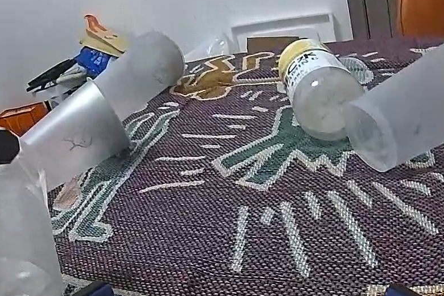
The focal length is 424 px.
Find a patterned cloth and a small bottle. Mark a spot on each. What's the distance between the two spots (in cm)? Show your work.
Patterned cloth: at (318, 241), depth: about 25.6 cm
Small bottle: at (318, 87), depth: about 33.3 cm
Offset in the image plane: about 11.4 cm
Depth offset = 33.3 - 25.6 = 7.7 cm
Total distance = sqrt(offset in the image plane^2 + depth offset^2) = sqrt(11.4^2 + 7.7^2) = 13.8 cm
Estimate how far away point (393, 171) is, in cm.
29.9
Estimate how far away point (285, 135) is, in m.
0.382
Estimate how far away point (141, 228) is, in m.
0.314
